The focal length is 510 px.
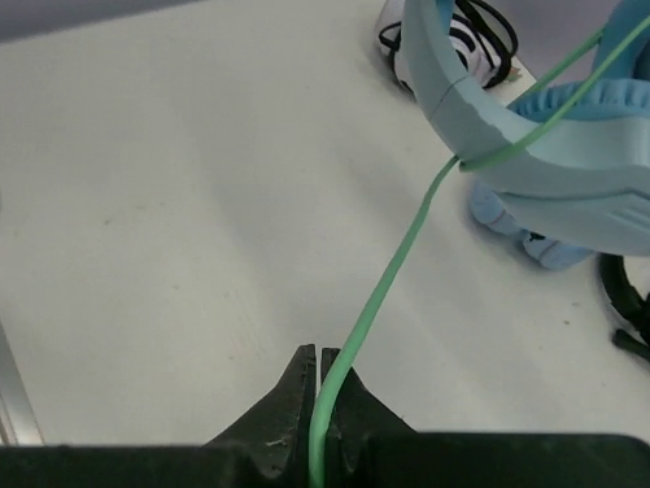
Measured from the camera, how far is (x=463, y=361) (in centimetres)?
49.1

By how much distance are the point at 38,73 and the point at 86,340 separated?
0.318 m

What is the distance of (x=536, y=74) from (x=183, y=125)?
47.5 cm

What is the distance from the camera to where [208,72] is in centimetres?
60.7

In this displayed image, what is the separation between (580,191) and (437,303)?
11.66 inches

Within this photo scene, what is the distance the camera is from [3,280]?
0.448 metres

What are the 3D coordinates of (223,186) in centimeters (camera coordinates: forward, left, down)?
(53.6, 10.6, -6.0)

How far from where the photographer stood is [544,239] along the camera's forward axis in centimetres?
50.8

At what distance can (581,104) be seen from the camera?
0.226 m

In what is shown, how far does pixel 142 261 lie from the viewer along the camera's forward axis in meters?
0.480

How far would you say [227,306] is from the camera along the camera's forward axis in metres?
0.474

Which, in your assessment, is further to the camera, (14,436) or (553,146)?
(14,436)

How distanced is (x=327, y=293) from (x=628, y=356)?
324 millimetres

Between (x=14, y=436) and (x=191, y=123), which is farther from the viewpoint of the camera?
(x=191, y=123)

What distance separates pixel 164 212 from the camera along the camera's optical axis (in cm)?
50.9

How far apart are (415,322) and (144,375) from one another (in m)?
0.257

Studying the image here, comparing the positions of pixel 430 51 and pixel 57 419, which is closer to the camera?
pixel 430 51

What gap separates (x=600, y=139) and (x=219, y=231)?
36.7cm

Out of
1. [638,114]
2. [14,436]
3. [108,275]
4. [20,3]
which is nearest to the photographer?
[638,114]

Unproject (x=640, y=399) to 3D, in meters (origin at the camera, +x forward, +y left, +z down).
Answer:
(0.505, -0.319, 0.157)

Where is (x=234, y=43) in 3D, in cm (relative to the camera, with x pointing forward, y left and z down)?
(63.6, 11.1, -24.5)

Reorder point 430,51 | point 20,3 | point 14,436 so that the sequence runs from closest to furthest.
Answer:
point 430,51
point 14,436
point 20,3

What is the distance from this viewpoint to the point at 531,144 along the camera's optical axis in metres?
0.233
